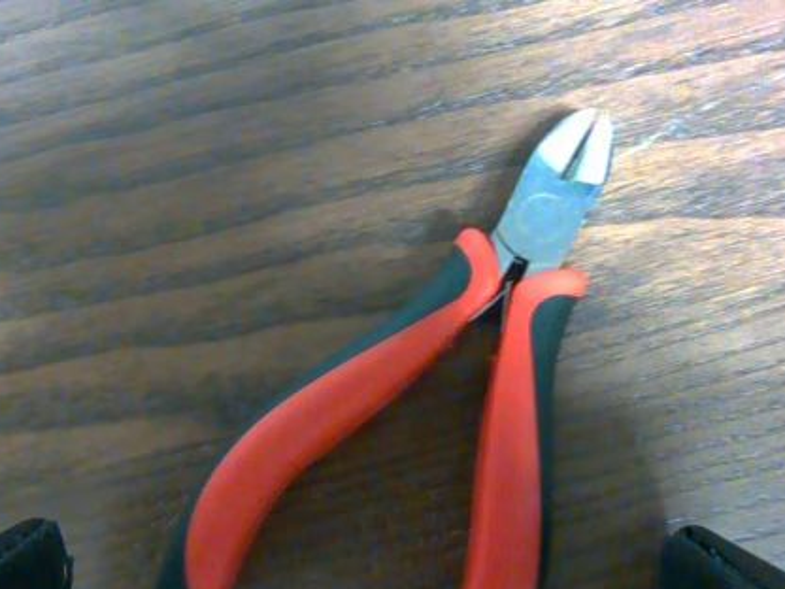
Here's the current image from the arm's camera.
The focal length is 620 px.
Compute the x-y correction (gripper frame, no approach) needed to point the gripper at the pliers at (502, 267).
Go 0.023 m right and 0.038 m up.
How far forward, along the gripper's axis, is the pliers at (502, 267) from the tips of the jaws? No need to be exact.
1 inch.
